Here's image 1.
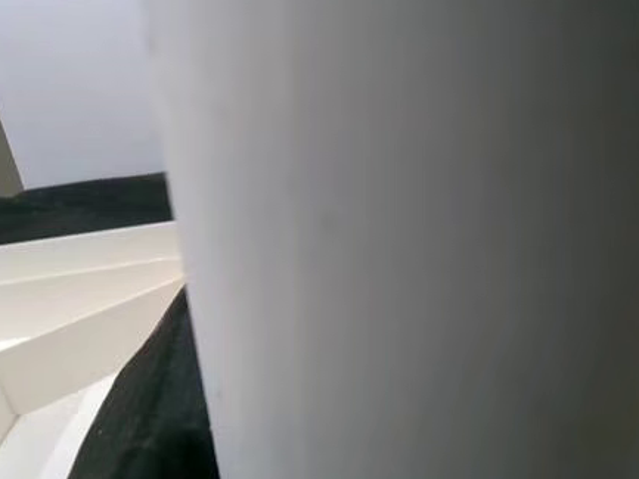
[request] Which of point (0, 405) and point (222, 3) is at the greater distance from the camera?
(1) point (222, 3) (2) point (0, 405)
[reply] (2)
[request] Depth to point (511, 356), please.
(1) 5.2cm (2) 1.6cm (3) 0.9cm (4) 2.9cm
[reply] (1)
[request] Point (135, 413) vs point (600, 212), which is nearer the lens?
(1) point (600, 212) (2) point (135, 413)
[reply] (1)
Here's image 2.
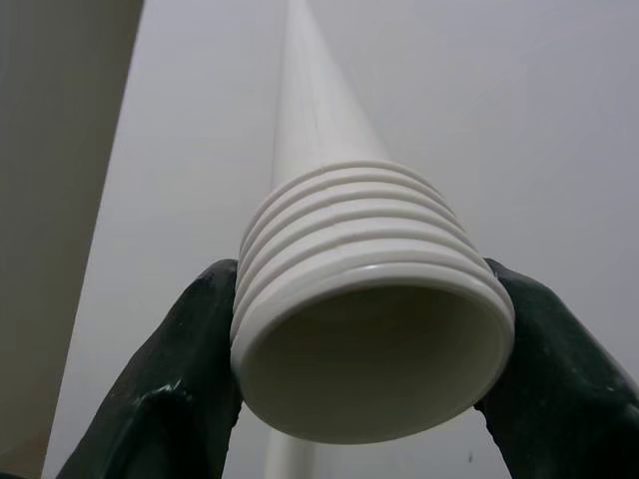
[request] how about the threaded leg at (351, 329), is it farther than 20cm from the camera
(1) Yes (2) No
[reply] (2)
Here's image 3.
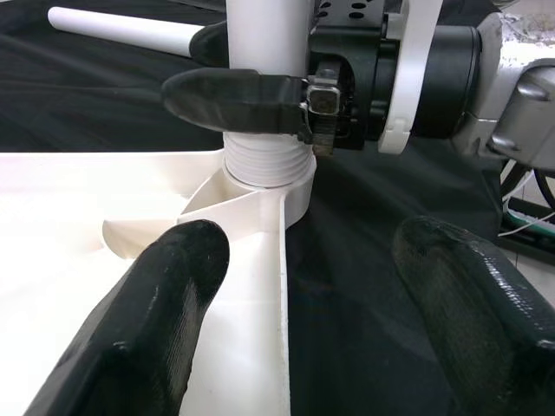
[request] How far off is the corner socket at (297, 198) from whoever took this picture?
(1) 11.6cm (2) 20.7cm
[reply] (2)
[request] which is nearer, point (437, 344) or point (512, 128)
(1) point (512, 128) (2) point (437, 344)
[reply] (2)
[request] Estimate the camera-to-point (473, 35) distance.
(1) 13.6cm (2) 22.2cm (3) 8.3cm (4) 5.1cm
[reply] (1)
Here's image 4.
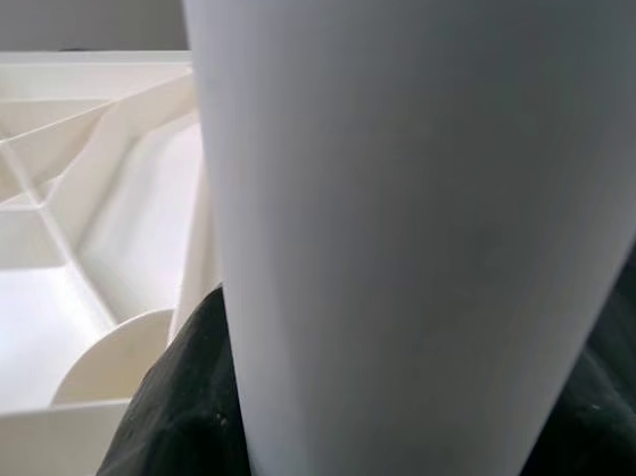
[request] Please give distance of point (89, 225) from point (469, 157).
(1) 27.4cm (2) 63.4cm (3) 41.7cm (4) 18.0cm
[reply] (1)
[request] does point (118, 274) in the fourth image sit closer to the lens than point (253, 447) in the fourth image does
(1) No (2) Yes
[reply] (1)
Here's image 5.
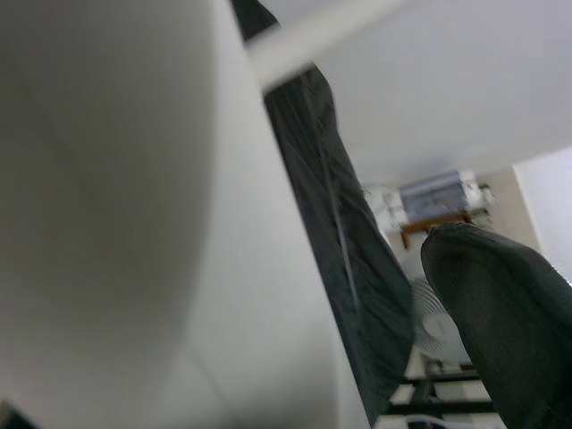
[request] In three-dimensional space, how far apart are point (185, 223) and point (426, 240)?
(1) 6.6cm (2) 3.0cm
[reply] (1)
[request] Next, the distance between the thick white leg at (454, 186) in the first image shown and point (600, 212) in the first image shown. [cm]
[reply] 1.2cm
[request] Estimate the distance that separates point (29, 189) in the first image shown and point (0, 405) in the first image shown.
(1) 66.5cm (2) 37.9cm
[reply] (2)
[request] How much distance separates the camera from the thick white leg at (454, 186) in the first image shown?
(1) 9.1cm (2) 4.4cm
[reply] (2)
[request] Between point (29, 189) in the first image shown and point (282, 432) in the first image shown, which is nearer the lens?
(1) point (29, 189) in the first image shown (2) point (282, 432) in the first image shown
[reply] (2)
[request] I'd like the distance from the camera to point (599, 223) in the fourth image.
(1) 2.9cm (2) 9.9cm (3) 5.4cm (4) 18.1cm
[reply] (3)
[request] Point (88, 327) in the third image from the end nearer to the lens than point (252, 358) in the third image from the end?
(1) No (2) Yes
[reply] (2)
